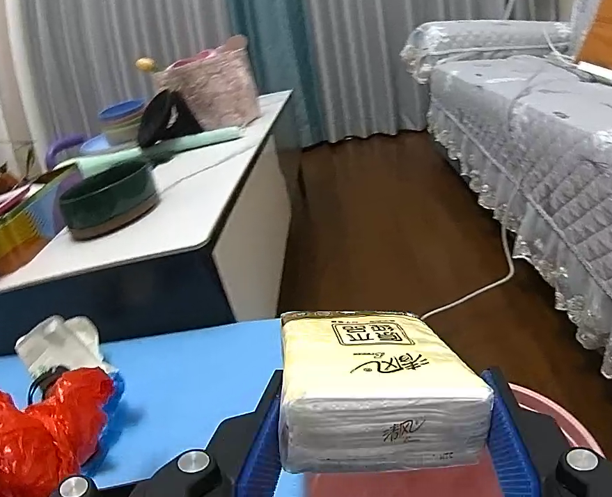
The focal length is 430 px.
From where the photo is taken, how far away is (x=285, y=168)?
3.515 feet

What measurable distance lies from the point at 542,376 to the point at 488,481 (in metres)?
0.357

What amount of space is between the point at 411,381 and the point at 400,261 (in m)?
1.032

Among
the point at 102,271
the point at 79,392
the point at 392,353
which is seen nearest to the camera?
the point at 392,353

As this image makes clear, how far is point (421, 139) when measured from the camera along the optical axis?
206.8 centimetres

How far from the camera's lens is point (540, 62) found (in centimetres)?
127.7

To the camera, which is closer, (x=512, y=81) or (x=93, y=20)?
(x=512, y=81)

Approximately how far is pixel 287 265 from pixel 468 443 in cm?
112.3

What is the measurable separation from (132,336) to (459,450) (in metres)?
0.450

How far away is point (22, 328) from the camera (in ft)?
1.569

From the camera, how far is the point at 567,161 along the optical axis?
60.2 centimetres

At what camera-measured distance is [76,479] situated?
0.070m

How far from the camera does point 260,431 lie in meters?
0.091

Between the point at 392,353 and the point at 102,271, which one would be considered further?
the point at 102,271

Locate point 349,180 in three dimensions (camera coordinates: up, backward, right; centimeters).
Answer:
(27.4, -171.0, 17.0)

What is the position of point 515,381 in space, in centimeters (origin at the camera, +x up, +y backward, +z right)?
(-23.6, -66.8, 36.7)

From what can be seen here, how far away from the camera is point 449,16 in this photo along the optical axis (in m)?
1.895
